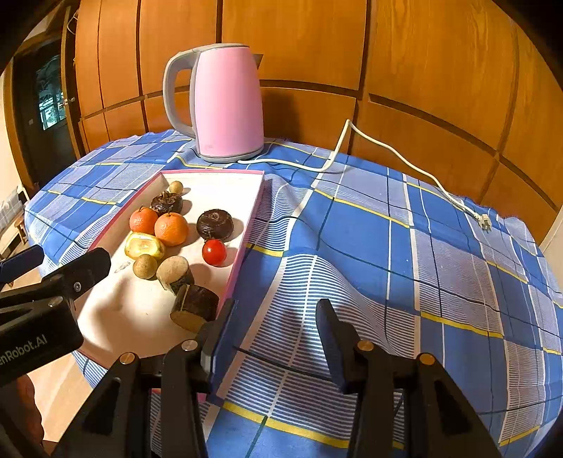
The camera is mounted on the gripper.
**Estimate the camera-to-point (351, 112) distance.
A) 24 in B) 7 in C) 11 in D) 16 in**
D

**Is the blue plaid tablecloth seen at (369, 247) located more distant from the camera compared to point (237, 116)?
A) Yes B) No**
B

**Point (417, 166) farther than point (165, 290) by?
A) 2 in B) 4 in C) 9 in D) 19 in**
C

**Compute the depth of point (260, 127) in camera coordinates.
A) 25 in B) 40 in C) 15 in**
C

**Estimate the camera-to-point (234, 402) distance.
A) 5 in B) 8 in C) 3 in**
A

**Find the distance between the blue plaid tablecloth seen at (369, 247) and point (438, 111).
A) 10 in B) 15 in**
B

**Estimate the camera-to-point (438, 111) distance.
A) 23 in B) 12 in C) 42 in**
B

